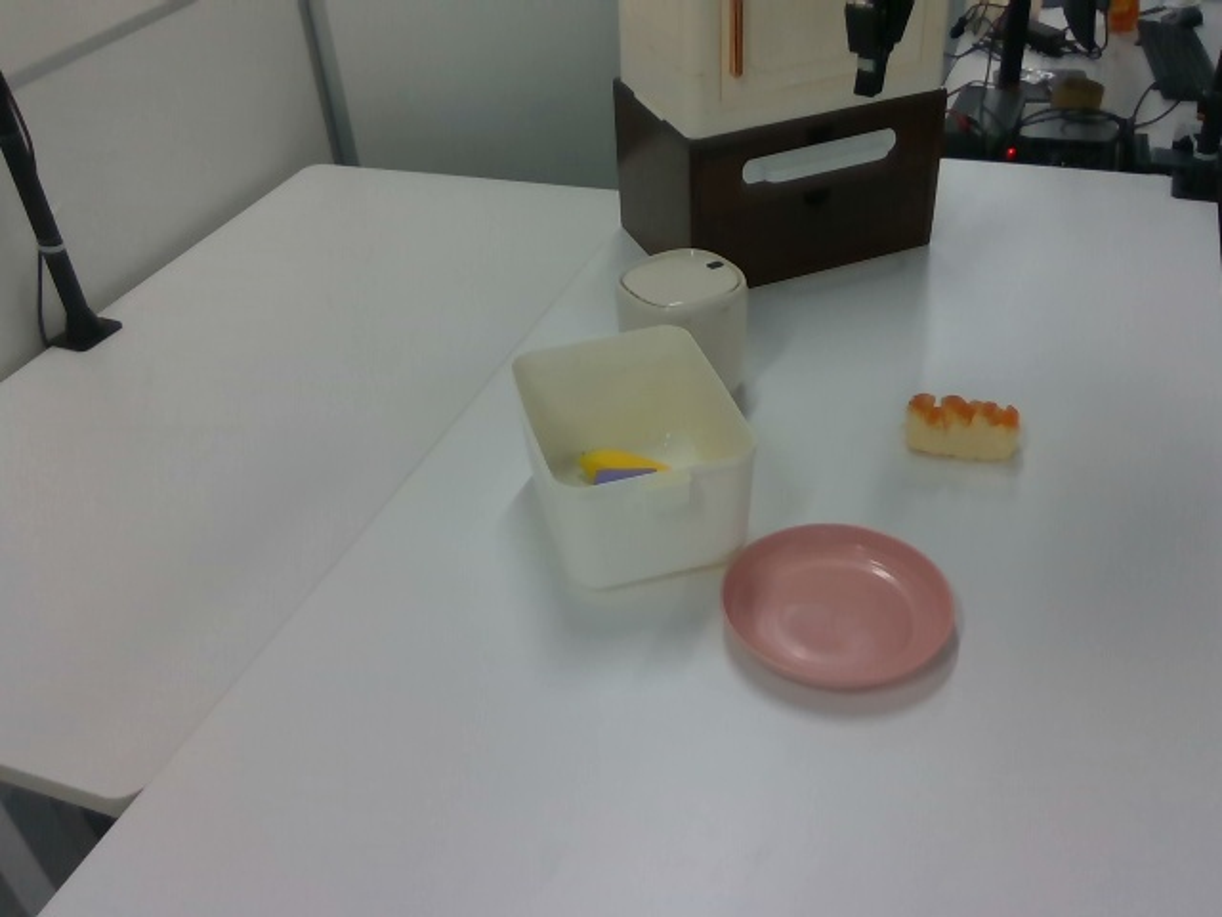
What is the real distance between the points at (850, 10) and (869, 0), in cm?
2.0
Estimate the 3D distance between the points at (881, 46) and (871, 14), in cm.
5.5
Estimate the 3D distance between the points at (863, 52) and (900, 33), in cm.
6.8
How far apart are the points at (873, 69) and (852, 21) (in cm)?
6.7
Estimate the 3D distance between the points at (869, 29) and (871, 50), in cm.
2.6
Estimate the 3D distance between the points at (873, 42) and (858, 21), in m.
0.028
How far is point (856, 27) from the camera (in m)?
1.075
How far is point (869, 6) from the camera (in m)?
1.051
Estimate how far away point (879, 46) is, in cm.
110.3
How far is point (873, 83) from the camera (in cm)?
113.0
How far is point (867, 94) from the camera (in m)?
1.132
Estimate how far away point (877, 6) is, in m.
1.074
